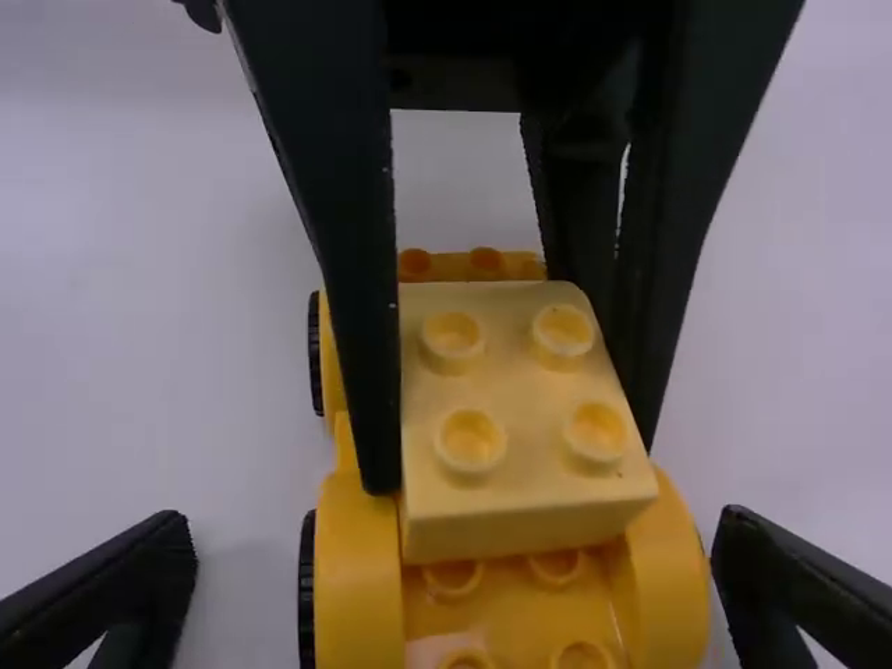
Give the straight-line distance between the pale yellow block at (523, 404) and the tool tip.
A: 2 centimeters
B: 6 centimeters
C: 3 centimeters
C
